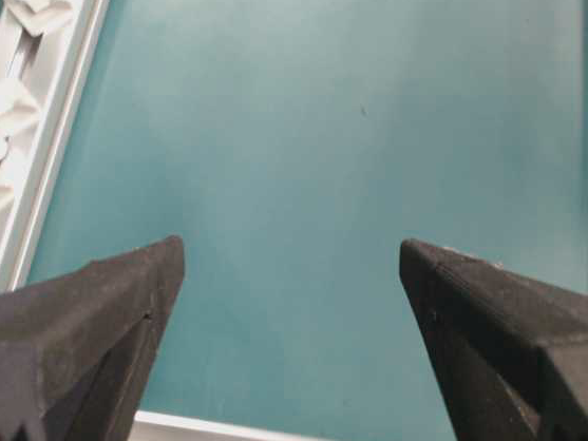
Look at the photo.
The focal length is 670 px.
> Tell me how far into the scene pixel 238,350 sits, measured from the camera.
25.2 centimeters
> Need depth of pixel 349,21 from the camera.
30.8 centimeters
> Depth reading at pixel 72,19?
26.3 centimeters
> Which one is closer to the lens, pixel 279,428 or pixel 503,33, in this image?
pixel 279,428
> Report the point-to-point distance between pixel 279,428 and pixel 503,33.
20.3 centimeters
> Distance from pixel 72,19 to pixel 349,21?
12.2 centimeters
